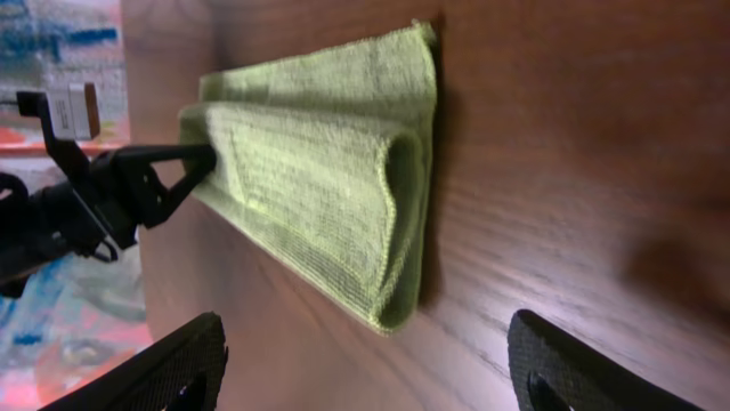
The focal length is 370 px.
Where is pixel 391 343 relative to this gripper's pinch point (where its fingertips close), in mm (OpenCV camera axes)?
(15, 32, 84)

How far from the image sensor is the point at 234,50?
0.30 metres

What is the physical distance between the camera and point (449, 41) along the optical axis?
13.5 cm

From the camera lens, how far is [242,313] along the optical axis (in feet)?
1.14

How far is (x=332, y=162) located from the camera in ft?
0.56

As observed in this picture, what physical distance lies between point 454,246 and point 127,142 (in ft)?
3.88

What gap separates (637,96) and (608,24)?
21 millimetres

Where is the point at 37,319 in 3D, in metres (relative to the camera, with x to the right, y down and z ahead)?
(-0.939, 0.333, 1.061)

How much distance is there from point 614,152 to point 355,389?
0.578 feet

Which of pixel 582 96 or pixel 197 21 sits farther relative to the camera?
pixel 197 21

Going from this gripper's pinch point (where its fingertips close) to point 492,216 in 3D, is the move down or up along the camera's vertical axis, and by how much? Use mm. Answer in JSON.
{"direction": "up", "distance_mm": 30}

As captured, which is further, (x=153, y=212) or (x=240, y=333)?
(x=240, y=333)

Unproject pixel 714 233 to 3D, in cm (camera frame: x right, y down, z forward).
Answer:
(8.0, 0.7, 8.4)

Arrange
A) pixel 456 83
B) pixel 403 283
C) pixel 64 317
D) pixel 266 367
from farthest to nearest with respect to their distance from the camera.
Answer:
pixel 64 317 → pixel 266 367 → pixel 403 283 → pixel 456 83

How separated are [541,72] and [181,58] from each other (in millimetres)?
430

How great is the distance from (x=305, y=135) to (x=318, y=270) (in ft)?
0.23

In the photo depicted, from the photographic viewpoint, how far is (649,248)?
0.09m

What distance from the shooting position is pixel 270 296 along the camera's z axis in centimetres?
28.9

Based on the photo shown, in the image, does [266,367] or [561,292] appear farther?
[266,367]

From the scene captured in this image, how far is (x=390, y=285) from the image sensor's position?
15.3cm

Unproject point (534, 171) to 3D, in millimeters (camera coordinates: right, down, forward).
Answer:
(54, -10, 115)

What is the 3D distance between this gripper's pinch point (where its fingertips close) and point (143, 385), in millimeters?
49

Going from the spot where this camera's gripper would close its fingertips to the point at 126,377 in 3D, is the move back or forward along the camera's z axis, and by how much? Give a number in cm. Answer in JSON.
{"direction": "back", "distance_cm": 3.0}

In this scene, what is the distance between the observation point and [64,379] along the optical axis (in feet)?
3.68

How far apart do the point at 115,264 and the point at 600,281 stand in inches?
53.00

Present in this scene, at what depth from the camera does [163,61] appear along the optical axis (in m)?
0.50

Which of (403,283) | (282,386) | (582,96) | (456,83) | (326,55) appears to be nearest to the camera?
(582,96)
